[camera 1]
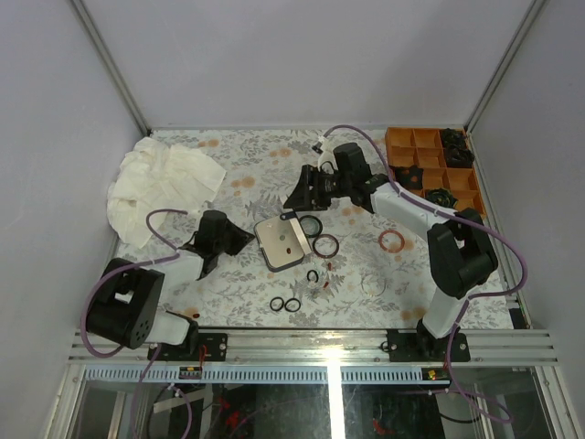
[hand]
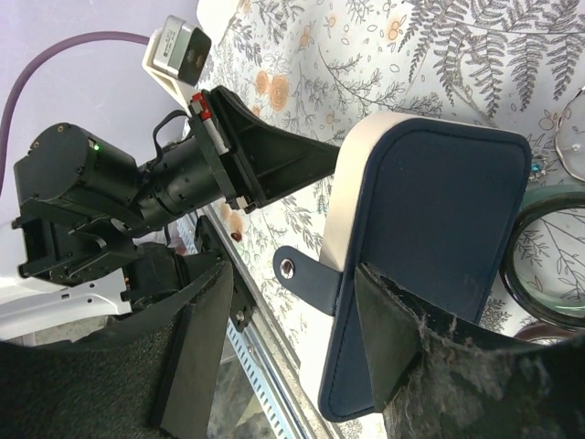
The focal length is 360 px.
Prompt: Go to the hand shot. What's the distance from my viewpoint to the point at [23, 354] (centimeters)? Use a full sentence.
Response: The z-distance from the camera to the point at [23, 354] is 4.0 centimetres.

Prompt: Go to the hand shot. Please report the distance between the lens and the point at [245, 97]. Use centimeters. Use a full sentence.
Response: Looking through the camera, the point at [245, 97] is about 47.5 centimetres away.

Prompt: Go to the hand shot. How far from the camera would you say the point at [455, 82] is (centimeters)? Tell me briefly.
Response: The scene depth at the point at [455, 82] is 24.8 centimetres.

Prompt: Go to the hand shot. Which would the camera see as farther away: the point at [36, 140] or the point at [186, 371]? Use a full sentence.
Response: Between the point at [36, 140] and the point at [186, 371], the more distant from the lens is the point at [36, 140].

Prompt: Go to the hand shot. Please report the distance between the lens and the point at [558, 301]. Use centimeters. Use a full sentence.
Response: From the lens, the point at [558, 301] is about 21.1 centimetres away.

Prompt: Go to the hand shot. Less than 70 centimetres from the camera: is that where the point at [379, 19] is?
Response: yes

